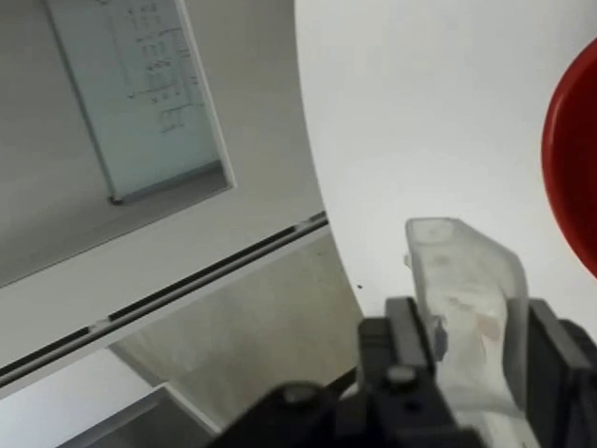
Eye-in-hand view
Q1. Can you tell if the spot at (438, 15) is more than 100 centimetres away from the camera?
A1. No

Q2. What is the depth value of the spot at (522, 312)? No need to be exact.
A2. 16 centimetres

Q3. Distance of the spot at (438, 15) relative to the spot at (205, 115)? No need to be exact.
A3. 125 centimetres

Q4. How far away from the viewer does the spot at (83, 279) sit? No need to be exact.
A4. 150 centimetres

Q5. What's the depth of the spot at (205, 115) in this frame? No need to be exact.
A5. 168 centimetres

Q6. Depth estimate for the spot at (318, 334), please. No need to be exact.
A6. 225 centimetres

